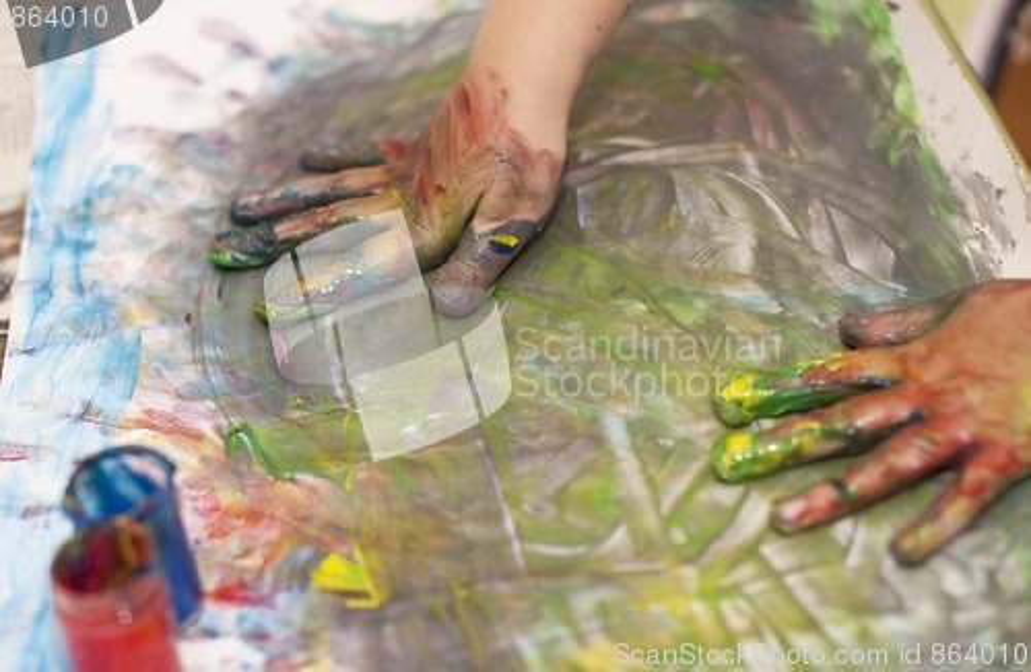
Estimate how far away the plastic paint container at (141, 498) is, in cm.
70.8
